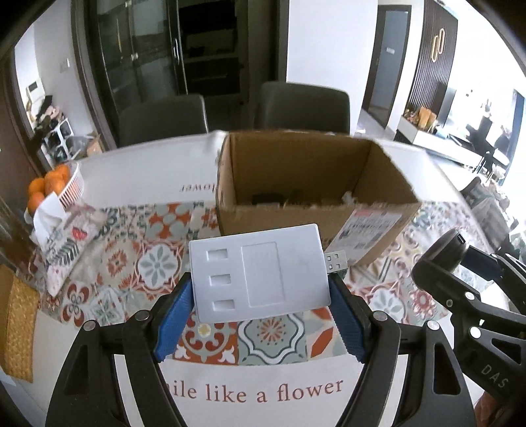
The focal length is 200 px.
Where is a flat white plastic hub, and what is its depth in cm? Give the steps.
Position in the image: (260, 271)
Opposite edges: (253, 232), (265, 317)
Span in the image = √((265 − 253)² + (317 − 232)²) = 86 px
Real span ≈ 4.7 cm
Depth = focal length × real span ÷ span in the image = 200 × 4.7 ÷ 86 = 10.9 cm
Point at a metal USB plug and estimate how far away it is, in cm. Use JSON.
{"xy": [336, 260], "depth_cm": 11.2}
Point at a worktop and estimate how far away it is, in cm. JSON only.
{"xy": [250, 394], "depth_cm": 19.1}
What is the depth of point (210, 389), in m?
0.193
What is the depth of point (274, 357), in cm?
22.5
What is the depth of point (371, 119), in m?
2.577
